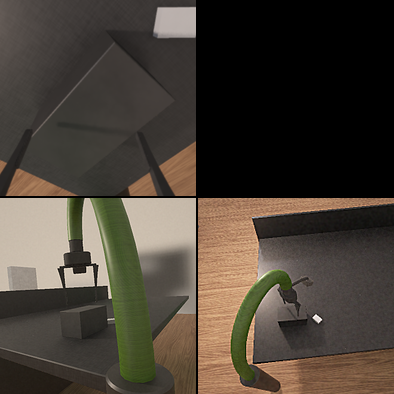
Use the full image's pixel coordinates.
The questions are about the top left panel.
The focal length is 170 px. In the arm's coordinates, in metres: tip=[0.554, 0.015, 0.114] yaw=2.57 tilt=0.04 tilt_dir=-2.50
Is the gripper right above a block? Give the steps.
Block: pixel (177, 22)
Going straight down, the gripper lands at: (84, 122)
Error right in the image ~ 0.100 m
Error up in the image ~ 0.089 m
Image right, in the arm's axes = (cos(yaw), sin(yaw)) = (cos(2.57), sin(2.57)) = (-0.841, 0.541)
Image up, in the arm's axes = (-sin(yaw), cos(yaw)) = (-0.541, -0.841)
Move = error right * image right + error up * image up = 0.100 * (-0.841, 0.541) + 0.089 * (-0.541, -0.841) = (-0.132, -0.021) m
Goal = tip + move = (0.554, 0.015) + (-0.132, -0.021) = (0.422, -0.006) m
Distance to move = sqrt((-0.132)**2 + (-0.021)**2) = 0.134 m
Lined up (within 0.02 m)? 0.134 >= 0.02, so no
